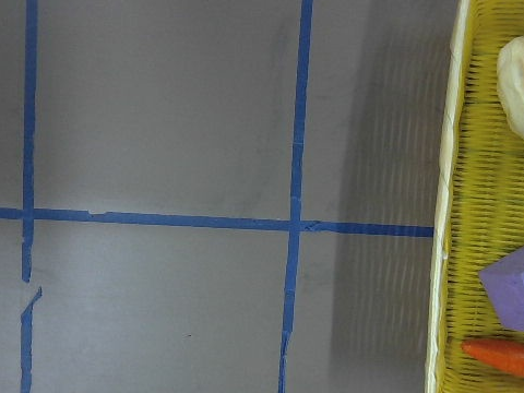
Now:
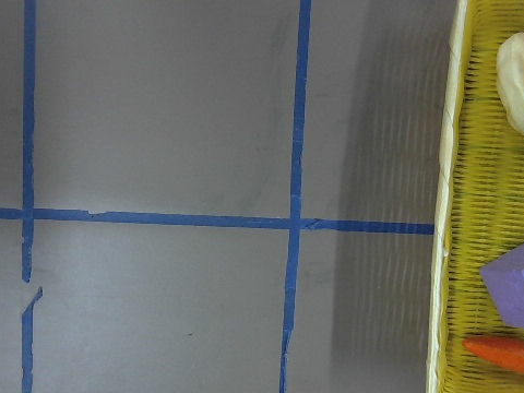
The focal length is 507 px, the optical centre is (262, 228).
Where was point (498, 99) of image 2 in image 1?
[498, 103]
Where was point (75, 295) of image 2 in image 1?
[75, 295]
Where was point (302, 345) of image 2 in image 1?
[302, 347]
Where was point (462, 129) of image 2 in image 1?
[462, 132]
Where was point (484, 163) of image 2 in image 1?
[483, 166]
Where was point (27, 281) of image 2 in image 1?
[27, 281]
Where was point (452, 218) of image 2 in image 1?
[452, 221]
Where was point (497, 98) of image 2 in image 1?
[497, 102]
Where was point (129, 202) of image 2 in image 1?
[129, 203]
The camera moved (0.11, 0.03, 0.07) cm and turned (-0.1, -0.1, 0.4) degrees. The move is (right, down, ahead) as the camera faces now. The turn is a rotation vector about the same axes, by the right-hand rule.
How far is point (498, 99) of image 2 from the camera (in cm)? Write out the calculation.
Same point in image 1: (498, 103)
Lens distortion: small
Without the rotation = (498, 103) rotated by (0.1, 0.1, -0.4) degrees = (498, 100)
Disparity in y = 100 − 99 = 1 px, too small to triangulate
Depth ≈ 45.9 cm
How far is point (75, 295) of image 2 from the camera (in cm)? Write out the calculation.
Same point in image 1: (75, 295)
Lens distortion: small
Without the rotation = (75, 295) rotated by (0.1, 0.1, -0.4) degrees = (77, 295)
Disparity in x = 77 − 75 = 2 px, too small to triangulate
Depth ≈ 46.6 cm
